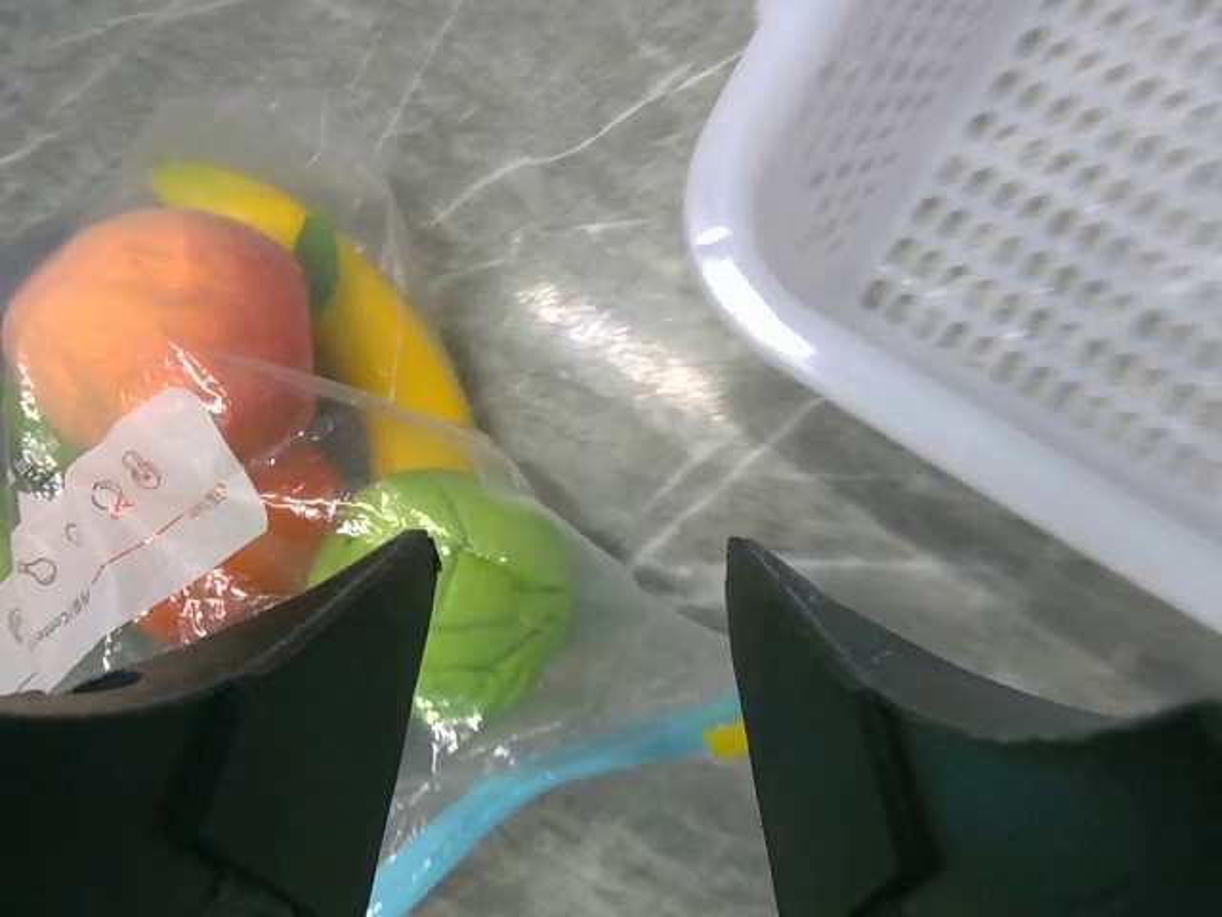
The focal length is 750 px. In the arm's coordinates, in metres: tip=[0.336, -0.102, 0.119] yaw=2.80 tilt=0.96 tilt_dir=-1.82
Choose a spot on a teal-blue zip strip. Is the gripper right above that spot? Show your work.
Teal-blue zip strip: at (669, 736)
Where the gripper would land: (635, 536)
Error right in the picture ≈ 0.017 m
Error up in the picture ≈ -0.045 m
Picture right, in the arm's axes = (cos(yaw), sin(yaw)) = (cos(2.80), sin(2.80)) = (-0.942, 0.335)
Picture up, in the arm's axes = (-sin(yaw), cos(yaw)) = (-0.335, -0.942)
Move = error right × picture right + error up × picture up = 0.017 × (-0.942, 0.335) + (-0.045) × (-0.335, -0.942) = (-0.001, 0.048) m
New position = tip + move = (0.336, -0.102) + (-0.001, 0.048) = (0.335, -0.054) m
Length of the move = √((-0.001)² + 0.048²) = 0.048 m
Lined up (within 0.02 m)? 0.048 ≥ 0.02, so no
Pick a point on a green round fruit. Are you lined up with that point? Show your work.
Green round fruit: at (503, 602)
Where the gripper would land: (635, 536)
Error right in the picture ≈ -0.024 m
Error up in the picture ≈ -0.014 m
Picture right, in the arm's axes = (cos(yaw), sin(yaw)) = (cos(2.80), sin(2.80)) = (-0.942, 0.335)
Picture up, in the arm's axes = (-sin(yaw), cos(yaw)) = (-0.335, -0.942)
Move = error right × picture right + error up × picture up = -0.024 × (-0.942, 0.335) + (-0.014) × (-0.335, -0.942) = (0.027, 0.005) m
New position = tip + move = (0.336, -0.102) + (0.027, 0.005) = (0.363, -0.097) m
Length of the move = √(0.027² + 0.005²) = 0.027 m
Lined up (within 0.02 m)? 0.027 ≥ 0.02, so no
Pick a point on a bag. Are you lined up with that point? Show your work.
Bag: at (235, 409)
Where the gripper would land: (635, 536)
Error right in the picture ≈ -0.081 m
Error up in the picture ≈ 0.031 m
Picture right, in the arm's axes = (cos(yaw), sin(yaw)) = (cos(2.80), sin(2.80)) = (-0.942, 0.335)
Picture up, in the arm's axes = (-sin(yaw), cos(yaw)) = (-0.335, -0.942)
Move = error right × picture right + error up × picture up = -0.081 × (-0.942, 0.335) + 0.031 × (-0.335, -0.942) = (0.066, -0.056) m
New position = tip + move = (0.336, -0.102) + (0.066, -0.056) = (0.402, -0.158) m
Length of the move = √(0.066² + (-0.056)²) = 0.087 m
Lined up (within 0.02 m)? 0.087 ≥ 0.02, so no
